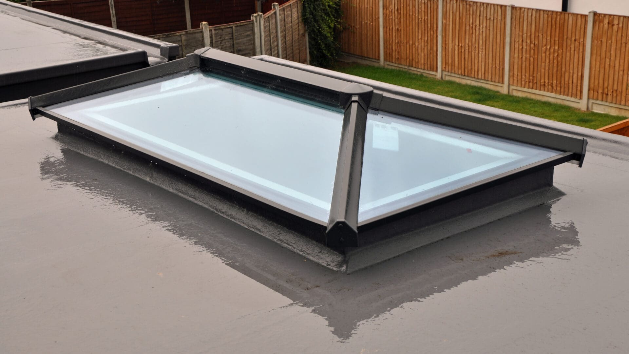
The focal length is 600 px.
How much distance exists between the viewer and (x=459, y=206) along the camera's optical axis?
10.1 feet

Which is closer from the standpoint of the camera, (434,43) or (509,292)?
(509,292)

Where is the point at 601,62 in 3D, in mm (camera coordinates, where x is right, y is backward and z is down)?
(5692, -11953, -2262)

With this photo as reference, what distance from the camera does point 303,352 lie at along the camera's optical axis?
2188mm

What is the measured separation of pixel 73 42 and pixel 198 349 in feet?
18.0

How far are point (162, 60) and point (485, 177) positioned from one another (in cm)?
428

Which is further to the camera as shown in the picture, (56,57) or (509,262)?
(56,57)

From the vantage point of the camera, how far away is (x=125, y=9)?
60.3ft

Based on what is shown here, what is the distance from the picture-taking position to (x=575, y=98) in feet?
41.7

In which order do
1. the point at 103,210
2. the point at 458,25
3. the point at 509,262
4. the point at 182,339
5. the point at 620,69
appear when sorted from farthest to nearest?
the point at 458,25, the point at 620,69, the point at 103,210, the point at 509,262, the point at 182,339

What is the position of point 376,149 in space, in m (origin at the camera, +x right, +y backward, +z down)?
(0.31, -3.04, -0.14)

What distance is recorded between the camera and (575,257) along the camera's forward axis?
277 centimetres

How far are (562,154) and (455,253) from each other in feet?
3.14

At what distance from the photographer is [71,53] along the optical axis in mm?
6152

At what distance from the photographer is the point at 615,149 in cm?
410

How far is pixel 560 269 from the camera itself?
266cm

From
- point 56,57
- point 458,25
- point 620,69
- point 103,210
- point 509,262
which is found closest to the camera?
point 509,262

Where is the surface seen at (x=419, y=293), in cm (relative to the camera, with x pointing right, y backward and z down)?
(44, -254, 49)

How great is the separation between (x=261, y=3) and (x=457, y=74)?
836 cm

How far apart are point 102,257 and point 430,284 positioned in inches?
60.9

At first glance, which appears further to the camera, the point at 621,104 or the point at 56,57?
the point at 621,104

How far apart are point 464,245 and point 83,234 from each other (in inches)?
75.9

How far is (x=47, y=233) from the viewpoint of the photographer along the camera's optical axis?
3152 millimetres
